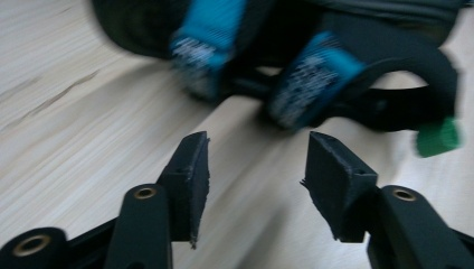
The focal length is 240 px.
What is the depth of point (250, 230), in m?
0.121
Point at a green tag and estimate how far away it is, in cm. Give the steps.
Position in the image: (438, 138)
Endpoints: (433, 124), (442, 152)
Span in pixels = sqrt((442 - 433)^2 + (152 - 124)^2) = 29 px
Physical span: about 1.6 cm
Distance = focal length * physical span / span in pixels = 240 * 1.6 / 29 = 13.2 cm
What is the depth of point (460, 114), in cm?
16.5
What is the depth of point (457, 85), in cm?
11.4
